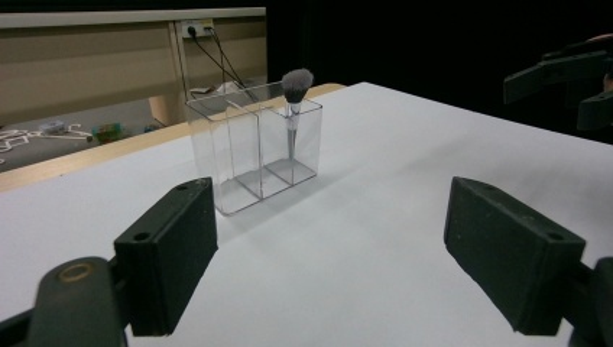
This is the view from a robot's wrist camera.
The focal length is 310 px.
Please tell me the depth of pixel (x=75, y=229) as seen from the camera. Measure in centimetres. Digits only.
28.7

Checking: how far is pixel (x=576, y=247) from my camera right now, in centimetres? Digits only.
6.2

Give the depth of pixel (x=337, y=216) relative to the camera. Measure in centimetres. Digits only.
31.7

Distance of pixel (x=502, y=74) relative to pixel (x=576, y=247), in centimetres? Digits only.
102.0

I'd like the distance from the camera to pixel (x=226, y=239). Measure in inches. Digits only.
11.2

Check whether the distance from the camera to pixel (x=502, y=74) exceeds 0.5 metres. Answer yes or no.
yes

